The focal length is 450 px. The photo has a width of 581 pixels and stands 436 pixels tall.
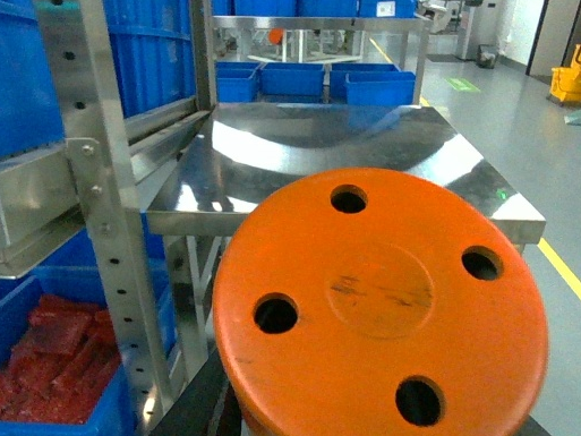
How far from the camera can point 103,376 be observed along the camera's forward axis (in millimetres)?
864

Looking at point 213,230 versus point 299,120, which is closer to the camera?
point 213,230

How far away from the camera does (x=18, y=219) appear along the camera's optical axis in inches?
16.59

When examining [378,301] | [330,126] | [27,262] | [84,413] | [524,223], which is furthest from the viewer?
[330,126]

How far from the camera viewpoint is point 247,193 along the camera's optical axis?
0.69 m

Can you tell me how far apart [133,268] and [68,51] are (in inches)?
10.31

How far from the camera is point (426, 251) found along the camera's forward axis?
0.07m

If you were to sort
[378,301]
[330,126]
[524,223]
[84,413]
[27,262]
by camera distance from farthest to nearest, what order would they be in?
[330,126] → [84,413] → [524,223] → [27,262] → [378,301]

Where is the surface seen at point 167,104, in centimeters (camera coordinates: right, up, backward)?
(-25.8, 23.5, -96.7)

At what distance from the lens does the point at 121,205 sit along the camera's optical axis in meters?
0.54

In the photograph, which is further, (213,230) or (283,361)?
(213,230)

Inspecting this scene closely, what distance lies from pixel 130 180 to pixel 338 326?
1.774ft

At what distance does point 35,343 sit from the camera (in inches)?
36.67

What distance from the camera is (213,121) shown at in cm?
103.0

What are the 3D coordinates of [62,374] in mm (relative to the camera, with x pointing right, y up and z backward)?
(-425, -292, -833)

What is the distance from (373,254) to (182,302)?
668 millimetres

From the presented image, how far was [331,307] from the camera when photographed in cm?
6.3

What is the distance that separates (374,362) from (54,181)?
1.648 feet

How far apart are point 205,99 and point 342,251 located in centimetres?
111.3

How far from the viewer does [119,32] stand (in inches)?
32.06

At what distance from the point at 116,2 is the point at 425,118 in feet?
2.25

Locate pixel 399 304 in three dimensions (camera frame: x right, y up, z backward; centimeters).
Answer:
(1.5, -1.2, -6.2)

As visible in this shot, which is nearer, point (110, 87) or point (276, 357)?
point (276, 357)
